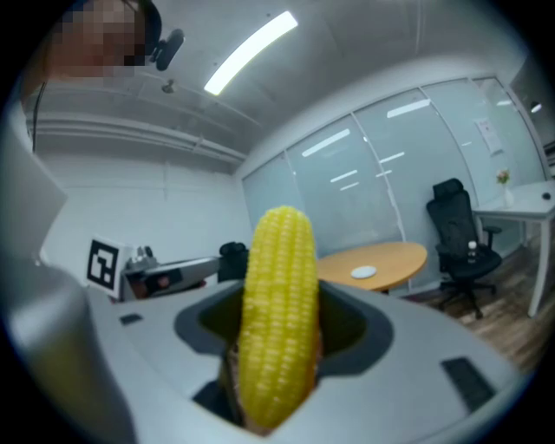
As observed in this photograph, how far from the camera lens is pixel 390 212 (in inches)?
44.98

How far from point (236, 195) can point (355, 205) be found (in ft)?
6.927

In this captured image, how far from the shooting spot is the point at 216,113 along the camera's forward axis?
201.0 cm

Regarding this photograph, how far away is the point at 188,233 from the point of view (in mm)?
1678

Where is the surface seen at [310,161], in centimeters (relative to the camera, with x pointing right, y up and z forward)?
(42.0, 78.4, 167.5)

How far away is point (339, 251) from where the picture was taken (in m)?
1.497

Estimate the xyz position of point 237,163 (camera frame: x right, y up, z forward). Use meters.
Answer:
(-0.863, 1.143, 2.497)

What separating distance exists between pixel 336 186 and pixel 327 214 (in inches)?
14.12

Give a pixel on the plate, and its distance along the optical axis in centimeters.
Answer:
(363, 270), 68.4 centimeters

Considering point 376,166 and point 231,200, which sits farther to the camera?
point 231,200

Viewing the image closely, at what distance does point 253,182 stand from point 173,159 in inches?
59.58

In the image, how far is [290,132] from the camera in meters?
1.814

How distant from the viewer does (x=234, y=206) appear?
7.923ft

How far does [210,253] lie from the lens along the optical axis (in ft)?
5.967

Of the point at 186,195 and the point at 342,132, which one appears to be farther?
the point at 186,195

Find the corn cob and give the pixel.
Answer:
(280, 311)

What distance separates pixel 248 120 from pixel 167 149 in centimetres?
171.1

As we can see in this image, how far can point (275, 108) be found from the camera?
1964mm
